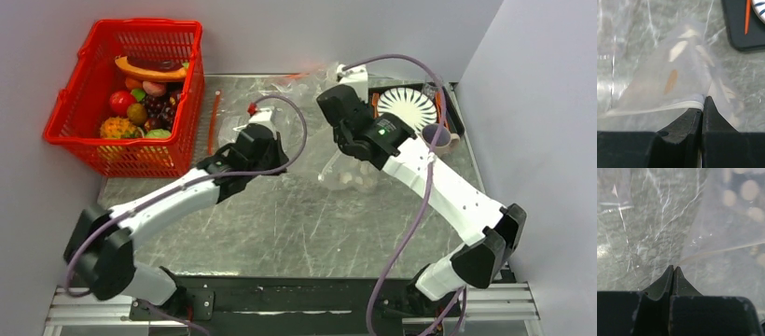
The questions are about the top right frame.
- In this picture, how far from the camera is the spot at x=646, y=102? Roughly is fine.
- 17 in.
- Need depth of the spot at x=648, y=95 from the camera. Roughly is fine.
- 17 in.
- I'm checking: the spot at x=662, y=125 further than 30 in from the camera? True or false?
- False.
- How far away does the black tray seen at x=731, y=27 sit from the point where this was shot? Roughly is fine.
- 17 in.
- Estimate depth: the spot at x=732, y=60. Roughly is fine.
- 17 in.
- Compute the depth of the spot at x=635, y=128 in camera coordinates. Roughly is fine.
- 16 in.
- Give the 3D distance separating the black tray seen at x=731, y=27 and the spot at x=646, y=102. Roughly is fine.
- 10 in.
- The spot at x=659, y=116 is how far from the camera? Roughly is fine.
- 16 in.
